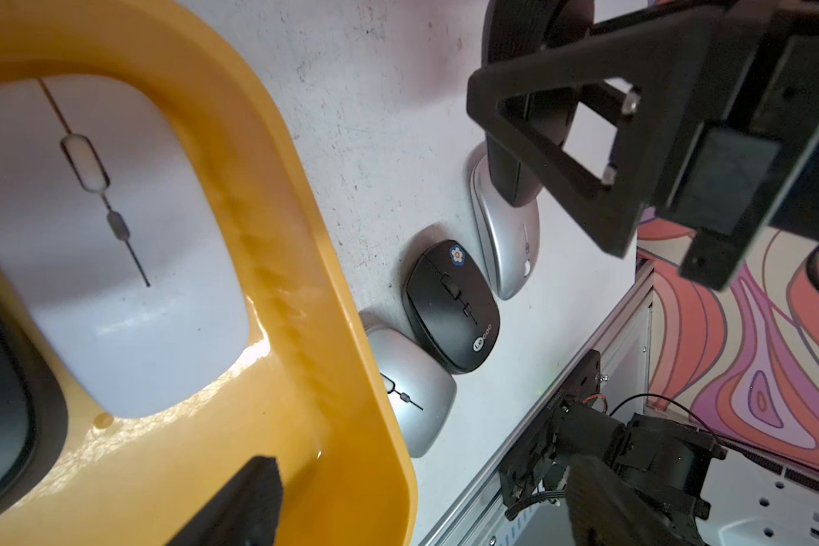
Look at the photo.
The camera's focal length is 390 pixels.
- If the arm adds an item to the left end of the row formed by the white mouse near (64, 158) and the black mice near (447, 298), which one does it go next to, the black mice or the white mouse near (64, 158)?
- The white mouse
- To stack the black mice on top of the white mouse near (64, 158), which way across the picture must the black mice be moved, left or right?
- Left
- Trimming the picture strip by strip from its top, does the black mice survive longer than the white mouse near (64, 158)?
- Yes
